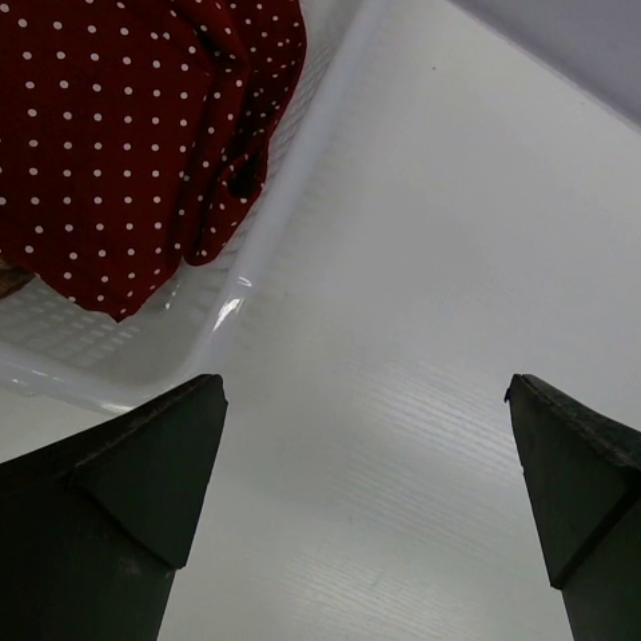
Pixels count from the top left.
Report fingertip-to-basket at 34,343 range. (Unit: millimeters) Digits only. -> 170
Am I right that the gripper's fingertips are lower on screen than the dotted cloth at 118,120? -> yes
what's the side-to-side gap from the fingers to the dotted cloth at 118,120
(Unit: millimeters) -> left by 115
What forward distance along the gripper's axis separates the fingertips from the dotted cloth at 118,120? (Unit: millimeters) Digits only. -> 138
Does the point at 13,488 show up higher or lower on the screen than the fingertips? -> lower
